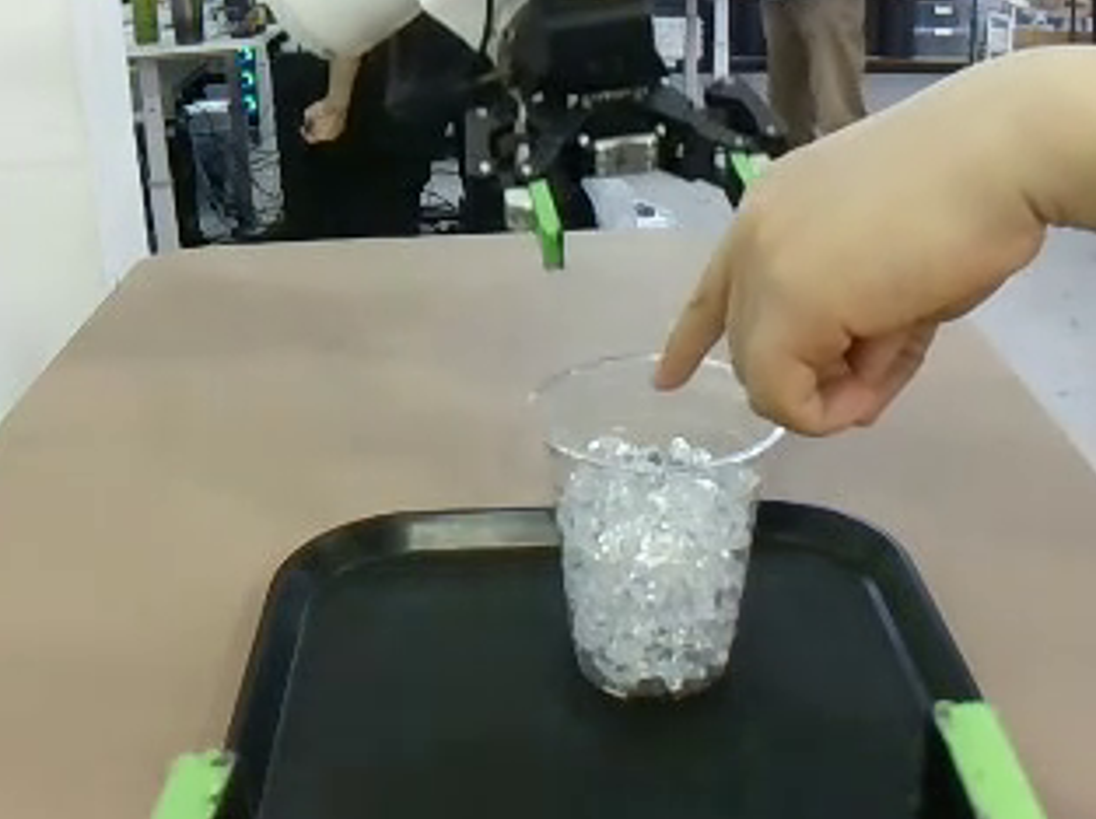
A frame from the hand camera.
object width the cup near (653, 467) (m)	0.063
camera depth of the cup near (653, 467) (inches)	15.1
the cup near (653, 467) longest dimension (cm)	11.8
